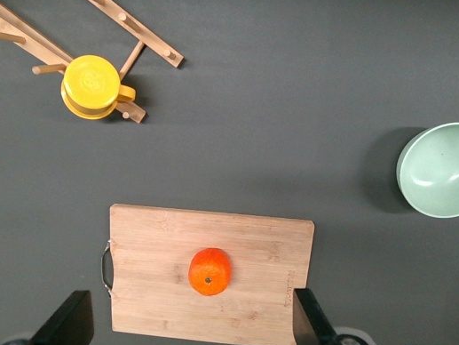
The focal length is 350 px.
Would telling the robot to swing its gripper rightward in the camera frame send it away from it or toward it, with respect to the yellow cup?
Away from it.

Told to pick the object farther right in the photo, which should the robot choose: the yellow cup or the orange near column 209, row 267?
The orange.

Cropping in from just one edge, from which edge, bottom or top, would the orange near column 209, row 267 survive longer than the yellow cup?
Top.

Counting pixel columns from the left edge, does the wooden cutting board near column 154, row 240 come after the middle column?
No.

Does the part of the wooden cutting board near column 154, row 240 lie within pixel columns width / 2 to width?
No.

